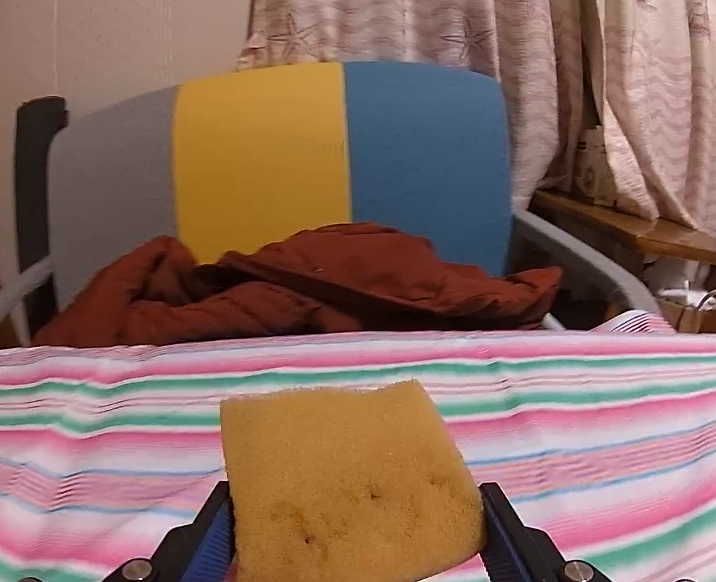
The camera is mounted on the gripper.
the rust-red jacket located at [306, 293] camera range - 47 centimetres
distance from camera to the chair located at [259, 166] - 83 centimetres
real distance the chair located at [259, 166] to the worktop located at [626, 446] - 81 centimetres
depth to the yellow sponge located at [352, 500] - 9 centimetres
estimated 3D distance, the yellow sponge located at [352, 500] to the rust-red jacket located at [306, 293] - 39 centimetres
